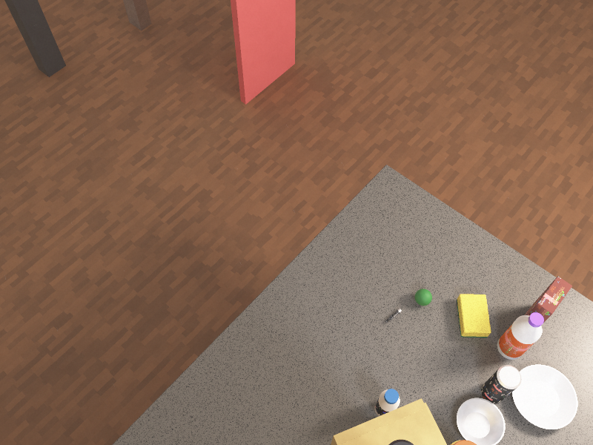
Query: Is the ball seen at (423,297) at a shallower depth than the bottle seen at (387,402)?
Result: No
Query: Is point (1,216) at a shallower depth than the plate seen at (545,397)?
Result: No
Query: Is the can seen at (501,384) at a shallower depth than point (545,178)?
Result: Yes
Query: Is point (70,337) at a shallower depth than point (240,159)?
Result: Yes
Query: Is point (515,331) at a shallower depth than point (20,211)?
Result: Yes
